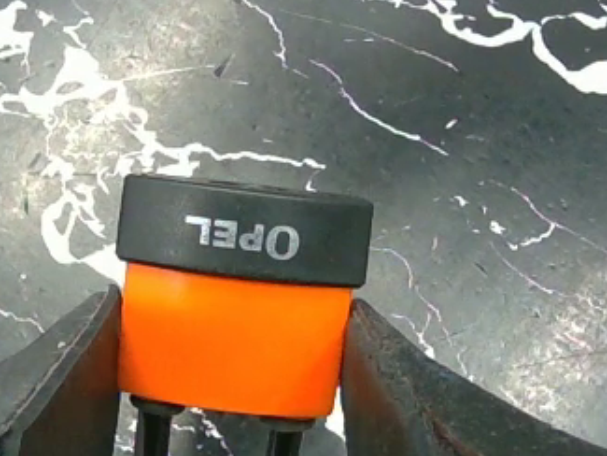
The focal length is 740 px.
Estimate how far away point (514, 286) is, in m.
0.218
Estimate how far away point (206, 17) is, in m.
0.249
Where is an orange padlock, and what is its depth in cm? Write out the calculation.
Pixel: (241, 281)
Endpoints: (121, 353), (336, 375)
Size in the image = sqrt((336 - 121)**2 + (375 - 353)**2) = 216 px
Actual size ~ 3.9 cm
Distance = focal length * actual size / size in the image = 740 * 3.9 / 216 = 13.4 cm
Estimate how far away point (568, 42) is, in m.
0.238
